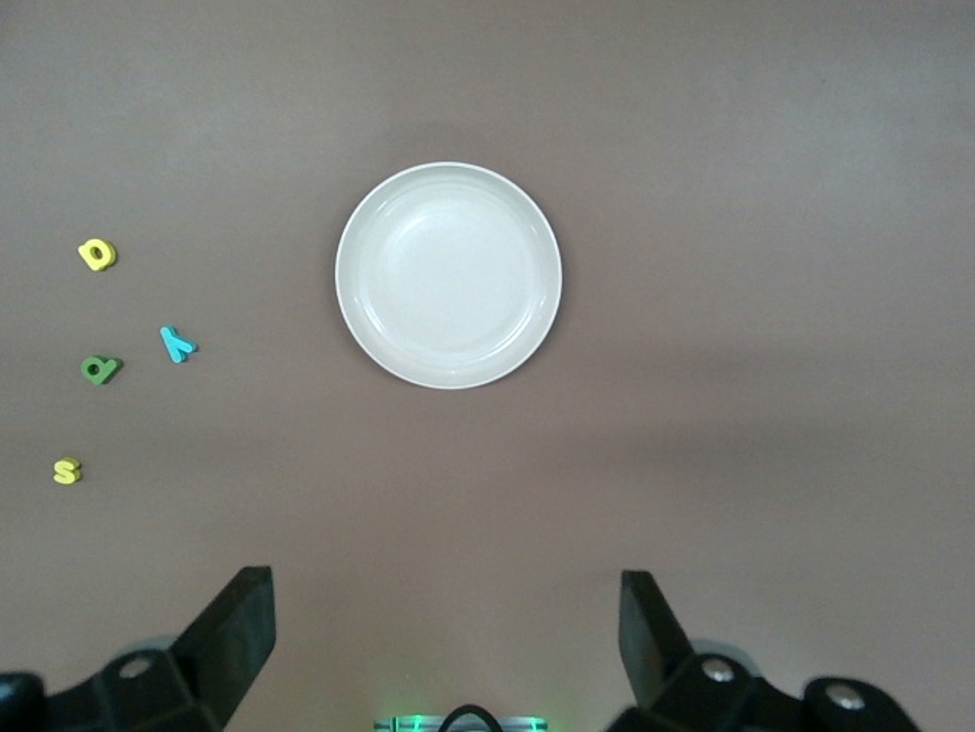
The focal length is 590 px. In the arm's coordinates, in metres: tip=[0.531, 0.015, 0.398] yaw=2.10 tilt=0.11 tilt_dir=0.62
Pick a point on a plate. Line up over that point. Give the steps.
Plate: at (448, 266)
Spot straight below the gripper: (470, 336)
Offset right in the picture ≈ -0.019 m
Offset up in the picture ≈ 0.065 m
Picture right, in the arm's axes = (cos(yaw), sin(yaw)) = (cos(2.10), sin(2.10)) = (-0.505, 0.863)
Picture up, in the arm's axes = (-sin(yaw), cos(yaw)) = (-0.863, -0.505)
Move = offset right × picture right + offset up × picture up = -0.019 × (-0.505, 0.863) + 0.065 × (-0.863, -0.505) = (-0.046, -0.049) m
Goal = tip + move = (0.531, 0.015) + (-0.046, -0.049) = (0.485, -0.034) m
Length of the move = √((-0.046)² + (-0.049)²) = 0.067 m
Already lined up (within 0.02 m)? 0.067 ≥ 0.02, so no
